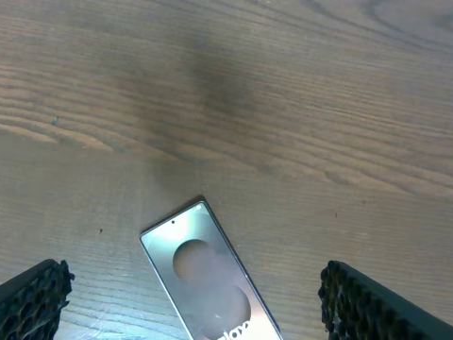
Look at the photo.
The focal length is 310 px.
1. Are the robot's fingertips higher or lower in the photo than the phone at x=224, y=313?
higher
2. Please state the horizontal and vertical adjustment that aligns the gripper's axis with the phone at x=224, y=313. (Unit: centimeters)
right 2.9 centimeters, then down 19.4 centimeters
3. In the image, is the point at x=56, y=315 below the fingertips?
yes
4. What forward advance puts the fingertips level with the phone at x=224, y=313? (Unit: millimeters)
about 144 millimeters
